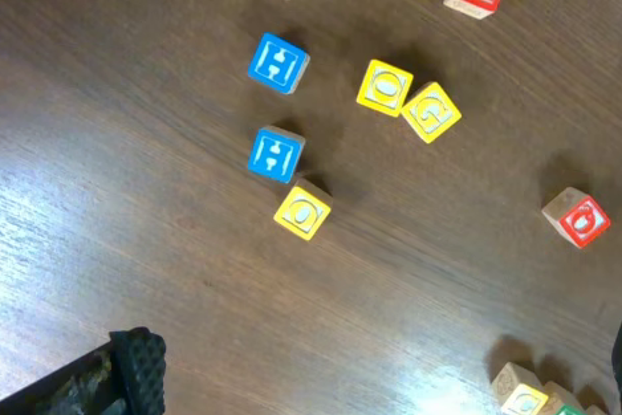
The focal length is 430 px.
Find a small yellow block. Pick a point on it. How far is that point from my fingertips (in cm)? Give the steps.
Where the fingertips would meet: at (371, 350), depth: about 9.5 cm
Small yellow block: at (385, 85), depth: about 28.7 cm
Forward = object depth - fingertip depth = 28.7 - 9.5 = 19.2 cm
Right of the fingertips: about 0.7 cm
Down from the fingertips: about -10.8 cm
Straight-line distance = sqrt(forward^2 + right^2 + down^2) = sqrt(19.2^2 + 0.7^2 + (-10.8)^2) = 22.0 cm
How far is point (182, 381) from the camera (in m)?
0.37
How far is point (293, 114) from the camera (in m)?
0.32
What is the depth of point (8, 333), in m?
0.35
